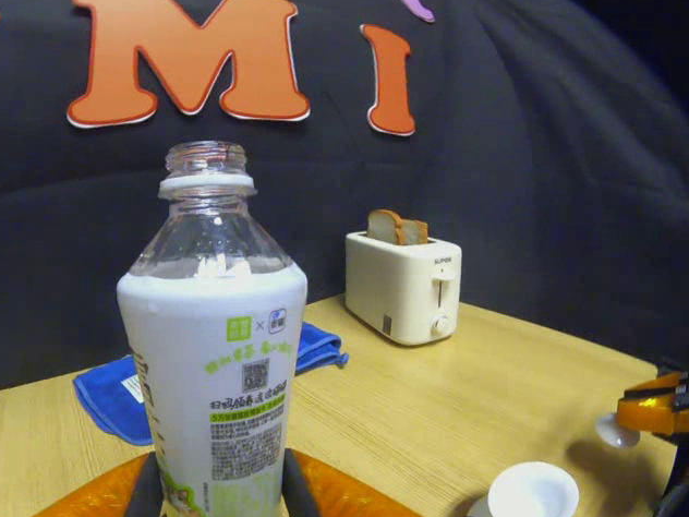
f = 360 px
Say which is nearer to the lens: the point at x=497, y=272 or the point at x=38, y=119.
Answer:
the point at x=38, y=119
Is the separation between the point at x=80, y=275 and the camera under 0.3 meters? Return a boolean.
Answer:
false
How far into the scene is the point at x=222, y=276, counting from the camera in meters?
Answer:
0.088 meters
Pick the nearer of the point at x=237, y=95 and the point at x=194, y=401.
Answer:
the point at x=194, y=401
What depth would a depth sensor at the camera report for the point at x=434, y=163 in meters?
Answer:
0.863 meters
Distance of the point at x=222, y=276 relative to the point at x=194, y=401 in meters?
Answer:
0.043 meters
The point at x=237, y=95 and the point at x=434, y=163: distance in meters?
Answer:
0.538 meters
